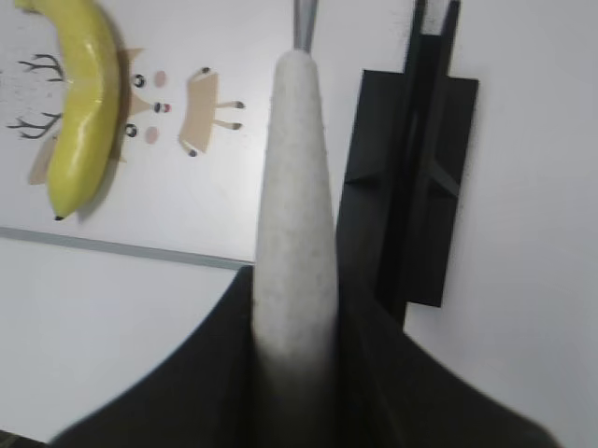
camera range to the spot at (x=314, y=146): 11 cm.
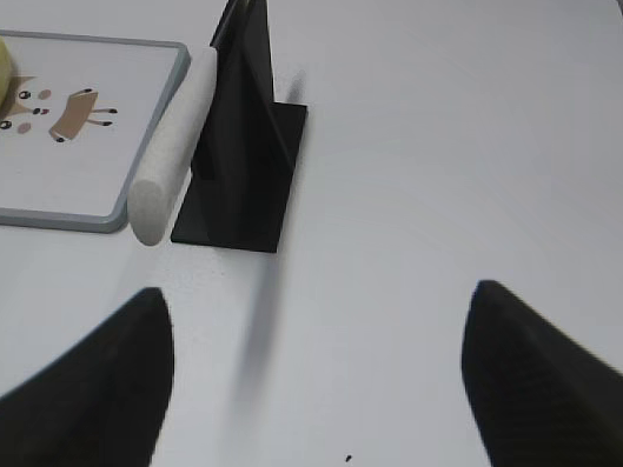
camera range to the spot at (x=2, y=67): 50 cm.
